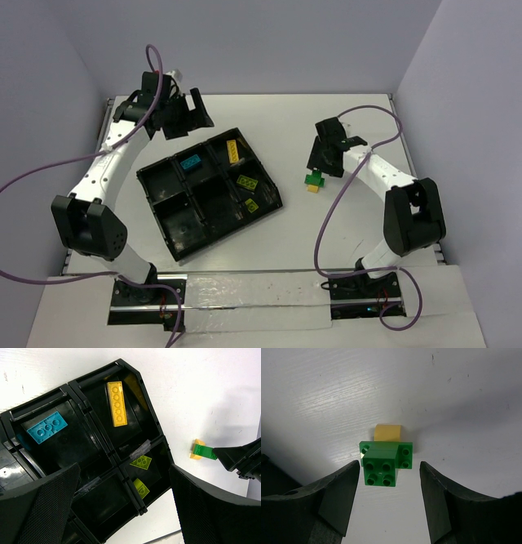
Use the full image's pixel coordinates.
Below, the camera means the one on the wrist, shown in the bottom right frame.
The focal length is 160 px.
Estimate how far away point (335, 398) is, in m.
0.203
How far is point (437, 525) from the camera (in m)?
0.085
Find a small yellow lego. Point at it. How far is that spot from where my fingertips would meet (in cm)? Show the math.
Where the fingertips would meet: pixel (388, 465), depth ~ 14.9 cm
Small yellow lego: pixel (388, 433), depth ~ 20.1 cm
Forward = object depth - fingertip depth = 20.1 - 14.9 = 5.2 cm
Right of the fingertips ~ -0.3 cm
Down from the fingertips ~ -3.3 cm
Distance = sqrt(forward**2 + right**2 + down**2) = sqrt(5.2**2 + (-0.3)**2 + (-3.3)**2) = 6.2 cm
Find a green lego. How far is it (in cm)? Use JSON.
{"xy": [385, 464], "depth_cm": 15.4}
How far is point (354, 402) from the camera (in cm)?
20.2
